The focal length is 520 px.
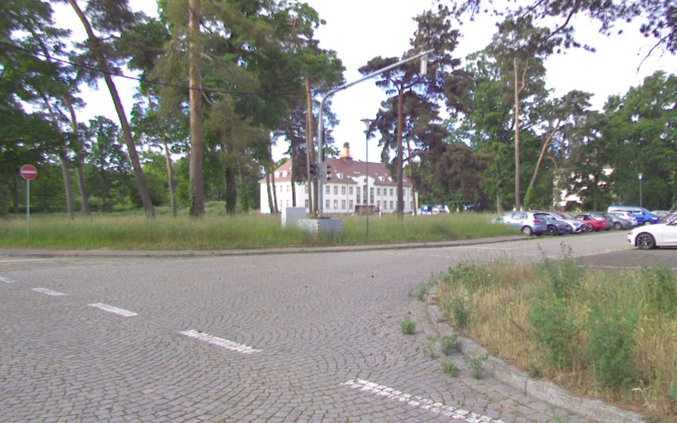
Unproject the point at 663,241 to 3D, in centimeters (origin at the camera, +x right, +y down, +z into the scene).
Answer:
(1224, 113, 1861)

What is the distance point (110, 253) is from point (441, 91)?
25.4 metres

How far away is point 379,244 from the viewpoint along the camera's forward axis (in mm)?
22940

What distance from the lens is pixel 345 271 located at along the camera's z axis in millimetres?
13179

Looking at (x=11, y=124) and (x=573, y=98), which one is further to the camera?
(x=573, y=98)

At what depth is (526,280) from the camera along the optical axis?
8976mm

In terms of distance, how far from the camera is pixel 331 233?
2253 centimetres

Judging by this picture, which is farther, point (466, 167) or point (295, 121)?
point (295, 121)

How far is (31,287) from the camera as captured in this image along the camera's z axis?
1142 cm

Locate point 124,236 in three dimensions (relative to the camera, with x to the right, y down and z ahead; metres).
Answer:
(-8.44, 0.94, 22.02)

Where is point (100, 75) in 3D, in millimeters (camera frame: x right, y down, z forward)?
(-12074, -6805, 28120)

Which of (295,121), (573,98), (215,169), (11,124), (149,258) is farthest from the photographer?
(573,98)

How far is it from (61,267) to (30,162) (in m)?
12.1

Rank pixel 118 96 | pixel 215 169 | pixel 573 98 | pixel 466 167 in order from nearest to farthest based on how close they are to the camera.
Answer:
pixel 118 96 < pixel 215 169 < pixel 466 167 < pixel 573 98

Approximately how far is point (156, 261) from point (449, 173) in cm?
1962

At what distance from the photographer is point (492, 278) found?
8941 mm

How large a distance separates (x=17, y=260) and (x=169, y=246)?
4.80 meters

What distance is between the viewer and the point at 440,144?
113ft

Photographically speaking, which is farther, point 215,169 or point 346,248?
point 215,169

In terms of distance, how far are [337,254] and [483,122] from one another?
6248cm

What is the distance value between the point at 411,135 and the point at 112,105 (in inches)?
685

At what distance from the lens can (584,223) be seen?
35.4 metres

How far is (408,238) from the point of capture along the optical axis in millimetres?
23985
